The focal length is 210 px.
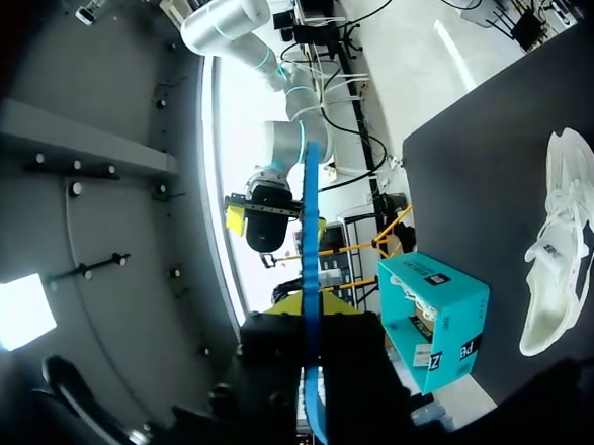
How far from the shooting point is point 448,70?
0.903 meters

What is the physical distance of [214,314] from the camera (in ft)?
10.843

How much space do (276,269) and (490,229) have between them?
10.604ft

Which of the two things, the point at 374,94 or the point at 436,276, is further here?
the point at 374,94

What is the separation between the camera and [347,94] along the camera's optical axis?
2990 mm

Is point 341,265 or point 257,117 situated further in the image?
point 257,117

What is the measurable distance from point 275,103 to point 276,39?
156.7 cm

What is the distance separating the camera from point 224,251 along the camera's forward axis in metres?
3.032

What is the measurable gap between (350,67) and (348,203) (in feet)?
7.887

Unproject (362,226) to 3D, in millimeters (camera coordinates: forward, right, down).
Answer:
(3107, 988, 56)

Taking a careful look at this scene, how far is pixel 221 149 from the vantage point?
3.303 m

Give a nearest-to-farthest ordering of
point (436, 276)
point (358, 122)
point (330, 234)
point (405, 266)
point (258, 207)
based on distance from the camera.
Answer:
point (258, 207) → point (436, 276) → point (405, 266) → point (330, 234) → point (358, 122)

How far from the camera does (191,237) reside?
3.159 meters

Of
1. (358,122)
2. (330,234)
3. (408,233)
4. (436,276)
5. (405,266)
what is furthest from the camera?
(358,122)

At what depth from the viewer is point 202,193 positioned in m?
2.998

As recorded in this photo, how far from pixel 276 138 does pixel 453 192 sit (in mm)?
439

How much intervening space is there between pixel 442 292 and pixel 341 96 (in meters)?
3.469

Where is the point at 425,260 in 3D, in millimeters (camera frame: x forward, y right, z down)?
(576, 402, 123)

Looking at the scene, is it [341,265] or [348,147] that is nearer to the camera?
[341,265]

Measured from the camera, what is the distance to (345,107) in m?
3.044

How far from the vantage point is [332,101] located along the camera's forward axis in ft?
9.935

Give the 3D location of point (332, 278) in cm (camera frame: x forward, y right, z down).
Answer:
(292.2, 49.5, 79.7)

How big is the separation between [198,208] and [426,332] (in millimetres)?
3306
